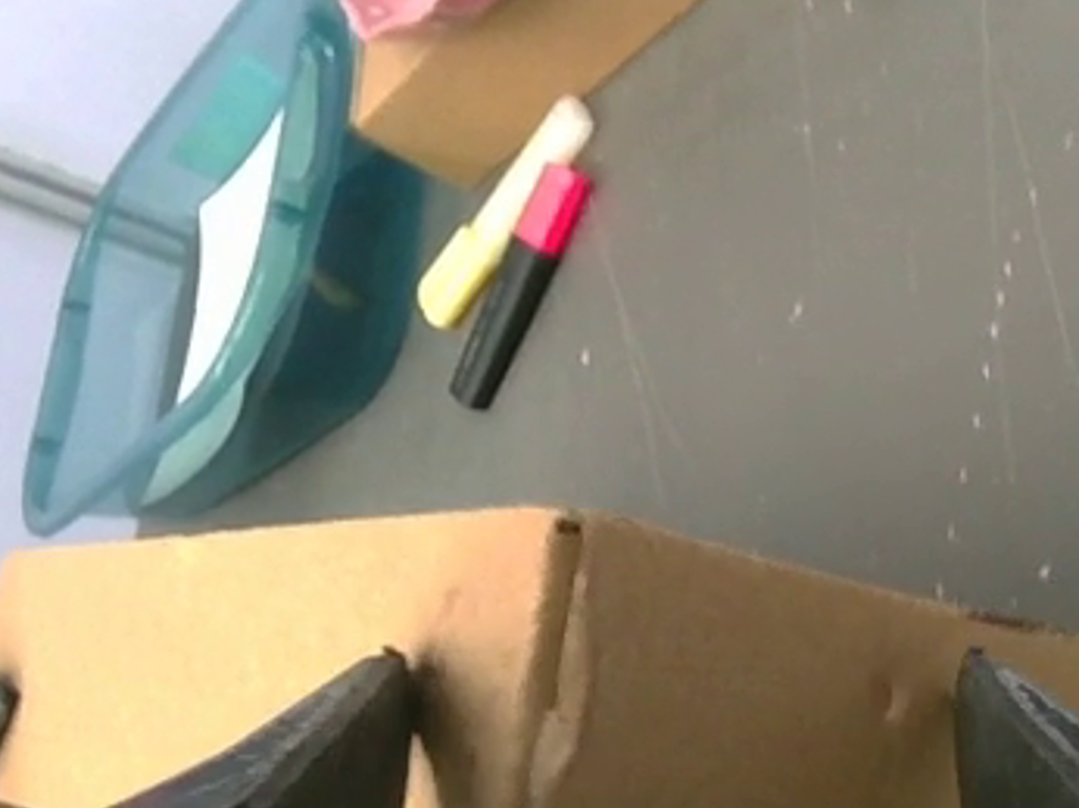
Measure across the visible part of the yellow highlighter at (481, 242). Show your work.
Actual span ≈ 11.9 cm
Endpoints: (428, 321), (579, 100)
Span in the image = √((579 - 428)² + (321 - 100)²) = 268 px
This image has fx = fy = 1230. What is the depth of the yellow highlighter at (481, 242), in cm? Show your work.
Distance = focal length · actual span / span in the image = 1230 · 11.9 / 268 = 54.6 cm
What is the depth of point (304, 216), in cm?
52.5
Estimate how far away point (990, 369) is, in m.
0.318
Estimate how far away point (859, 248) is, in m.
0.366
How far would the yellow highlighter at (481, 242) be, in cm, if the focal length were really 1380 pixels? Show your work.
Distance = focal length · actual span / span in the image = 1380 · 11.9 / 268 = 61.3 cm
